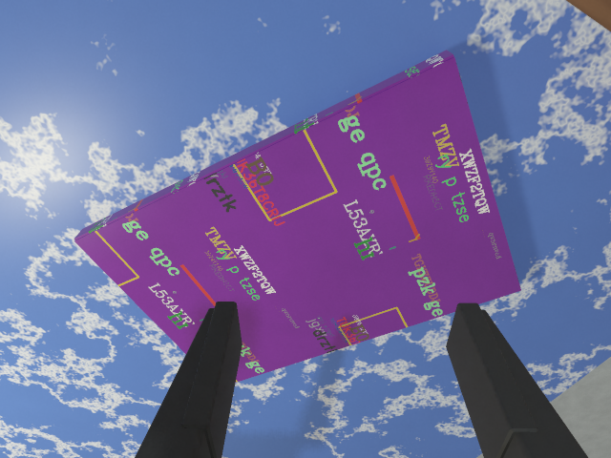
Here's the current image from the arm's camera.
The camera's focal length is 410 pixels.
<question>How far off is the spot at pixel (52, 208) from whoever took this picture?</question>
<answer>The camera is 22.9 centimetres from the spot at pixel (52, 208).</answer>
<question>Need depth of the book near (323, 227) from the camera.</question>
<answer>The depth is 22.0 centimetres.</answer>
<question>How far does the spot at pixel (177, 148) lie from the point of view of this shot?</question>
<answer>Roughly 20.8 centimetres.</answer>
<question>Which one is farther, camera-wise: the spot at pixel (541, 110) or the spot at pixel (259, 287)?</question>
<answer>The spot at pixel (259, 287) lies farther out.</answer>
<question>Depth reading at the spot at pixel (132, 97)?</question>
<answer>It's roughly 19.4 centimetres from the lens.</answer>
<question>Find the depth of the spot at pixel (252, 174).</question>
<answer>20.3 centimetres from the camera.</answer>
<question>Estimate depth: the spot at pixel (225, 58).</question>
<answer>Looks like 18.4 centimetres.</answer>
